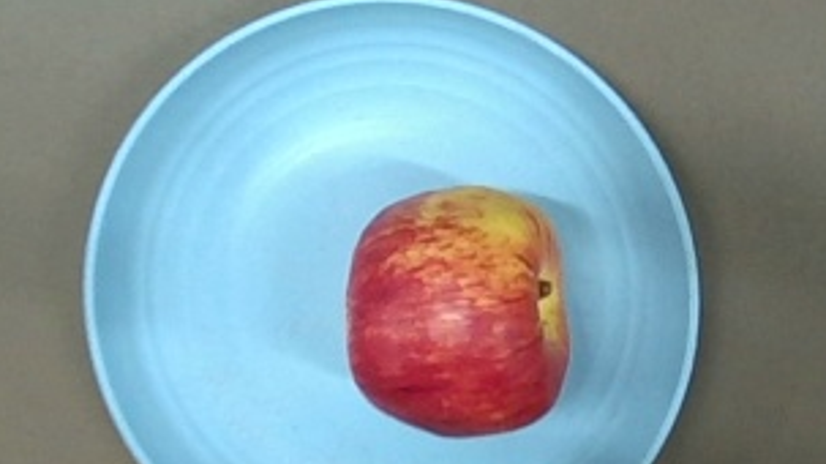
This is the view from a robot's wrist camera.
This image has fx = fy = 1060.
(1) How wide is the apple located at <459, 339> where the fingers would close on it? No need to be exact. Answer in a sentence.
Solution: The real-world width of the apple located at <459, 339> is close to 0.06 meters.
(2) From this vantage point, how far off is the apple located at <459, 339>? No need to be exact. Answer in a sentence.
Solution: From the lens, the apple located at <459, 339> is about 0.29 meters away.
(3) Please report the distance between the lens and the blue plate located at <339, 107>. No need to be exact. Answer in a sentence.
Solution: The depth at the blue plate located at <339, 107> is 0.34 meters.
